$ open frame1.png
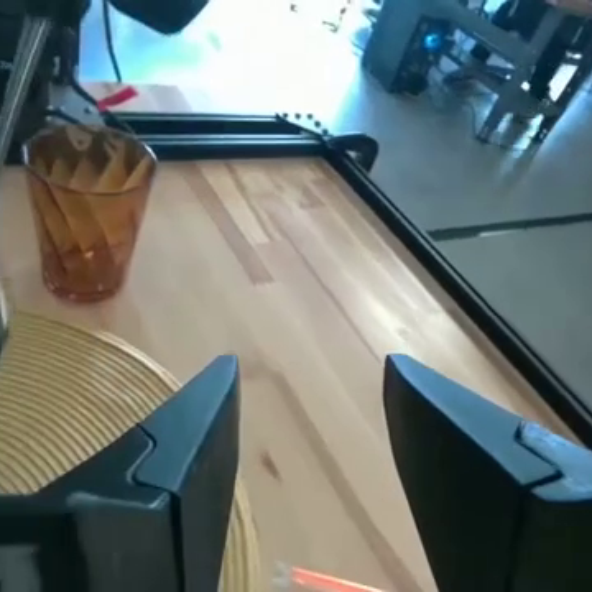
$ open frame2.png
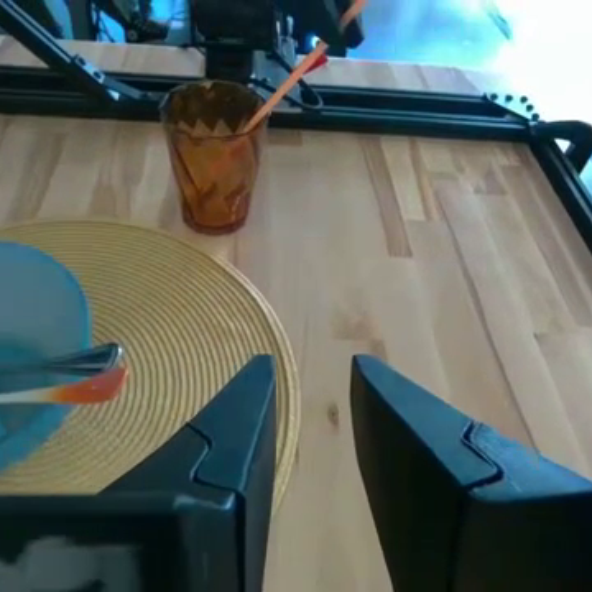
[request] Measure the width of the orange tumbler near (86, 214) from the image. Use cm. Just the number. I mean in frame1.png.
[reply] 7.3
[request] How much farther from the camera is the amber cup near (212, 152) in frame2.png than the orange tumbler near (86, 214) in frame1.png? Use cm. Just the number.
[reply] 6.1
